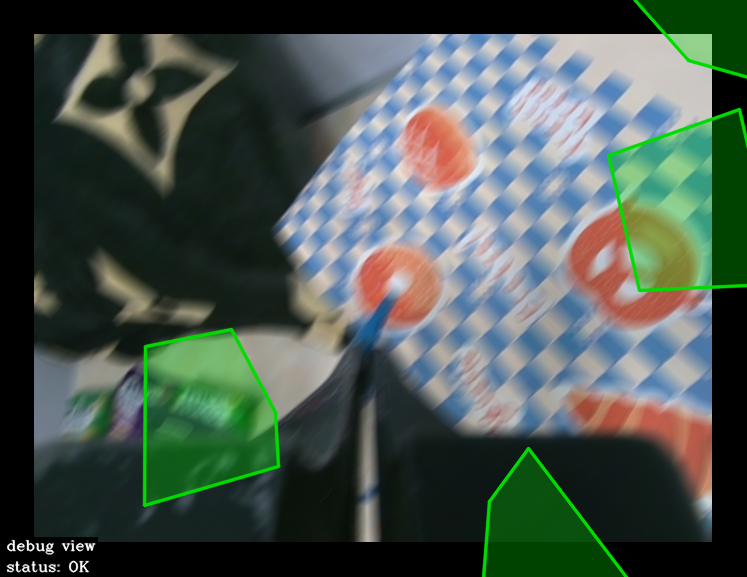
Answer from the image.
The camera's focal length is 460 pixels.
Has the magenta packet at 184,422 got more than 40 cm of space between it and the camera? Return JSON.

{"estimate": true}

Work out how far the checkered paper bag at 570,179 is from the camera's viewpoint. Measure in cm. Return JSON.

{"estimate_cm": 21.2}

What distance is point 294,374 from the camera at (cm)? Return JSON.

{"estimate_cm": 49.8}

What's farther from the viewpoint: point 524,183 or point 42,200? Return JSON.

{"estimate": "point 42,200"}

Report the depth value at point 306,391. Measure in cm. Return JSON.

{"estimate_cm": 48.4}

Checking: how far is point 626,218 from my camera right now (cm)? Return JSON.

{"estimate_cm": 19.7}

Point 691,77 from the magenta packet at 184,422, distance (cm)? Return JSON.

{"estimate_cm": 56.8}

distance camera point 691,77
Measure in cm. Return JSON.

{"estimate_cm": 20.0}

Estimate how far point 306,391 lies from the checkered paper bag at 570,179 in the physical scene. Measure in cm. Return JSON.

{"estimate_cm": 35.6}

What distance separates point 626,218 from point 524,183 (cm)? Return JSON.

{"estimate_cm": 5.0}

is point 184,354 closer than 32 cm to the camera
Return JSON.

{"estimate": false}

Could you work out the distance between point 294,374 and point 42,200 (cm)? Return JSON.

{"estimate_cm": 30.1}

